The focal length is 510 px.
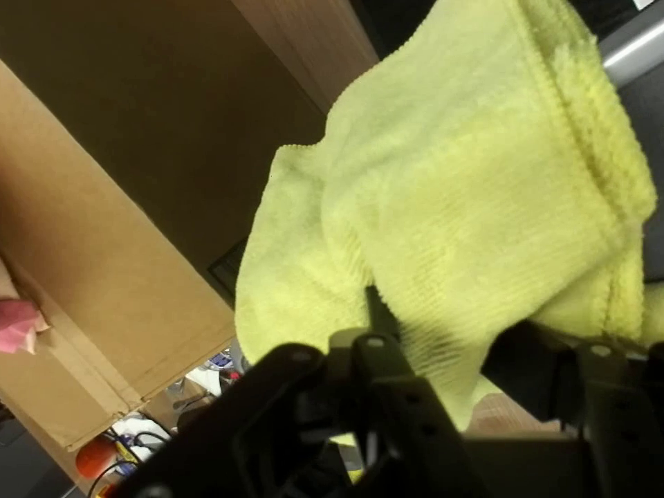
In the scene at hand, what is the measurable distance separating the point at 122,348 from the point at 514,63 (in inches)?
14.24

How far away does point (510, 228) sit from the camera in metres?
0.126

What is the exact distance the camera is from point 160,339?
0.370 m

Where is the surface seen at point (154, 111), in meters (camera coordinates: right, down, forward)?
(-0.125, -0.098, 0.361)

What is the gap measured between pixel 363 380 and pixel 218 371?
0.703 metres

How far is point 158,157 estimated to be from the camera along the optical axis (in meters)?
0.344

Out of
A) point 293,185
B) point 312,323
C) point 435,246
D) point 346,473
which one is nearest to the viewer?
point 435,246

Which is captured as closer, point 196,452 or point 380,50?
point 196,452

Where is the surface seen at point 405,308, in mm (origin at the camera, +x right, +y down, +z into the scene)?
(21, 17, 142)

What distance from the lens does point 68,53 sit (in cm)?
33.5

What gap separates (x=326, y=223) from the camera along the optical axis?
0.524 ft

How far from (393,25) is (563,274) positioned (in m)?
0.413

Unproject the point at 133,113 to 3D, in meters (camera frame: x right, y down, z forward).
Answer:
(-0.134, -0.092, 0.347)

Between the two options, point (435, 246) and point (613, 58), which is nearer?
point (613, 58)

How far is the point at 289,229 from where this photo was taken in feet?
0.608

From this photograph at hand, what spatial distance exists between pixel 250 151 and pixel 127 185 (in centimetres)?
12.1

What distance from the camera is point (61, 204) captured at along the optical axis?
0.343 m

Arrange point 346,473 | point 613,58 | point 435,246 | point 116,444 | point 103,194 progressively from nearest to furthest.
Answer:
1. point 613,58
2. point 435,246
3. point 103,194
4. point 346,473
5. point 116,444

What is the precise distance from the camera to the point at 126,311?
1.215ft

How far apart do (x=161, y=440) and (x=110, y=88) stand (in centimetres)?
82.8

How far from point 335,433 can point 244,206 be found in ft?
0.906

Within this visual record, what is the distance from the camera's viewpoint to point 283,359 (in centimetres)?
11.7

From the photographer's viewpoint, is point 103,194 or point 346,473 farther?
point 346,473
